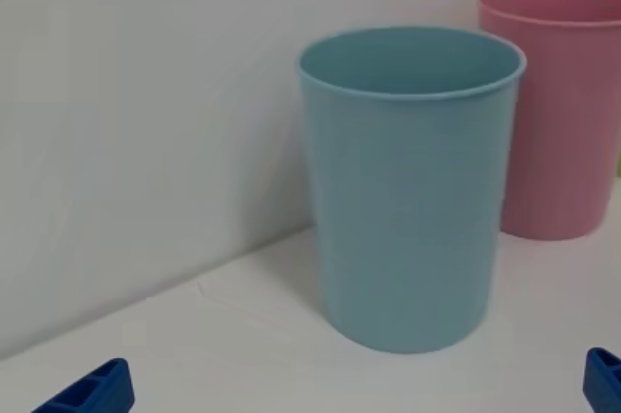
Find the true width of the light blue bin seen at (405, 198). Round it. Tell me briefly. Close to 15 centimetres.
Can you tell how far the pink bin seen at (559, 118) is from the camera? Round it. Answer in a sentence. I'd estimate 55 centimetres.
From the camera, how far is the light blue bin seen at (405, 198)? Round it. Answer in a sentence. It's roughly 40 centimetres from the lens.
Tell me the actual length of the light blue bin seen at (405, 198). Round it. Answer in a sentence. I'd put the light blue bin seen at (405, 198) at 27 centimetres.
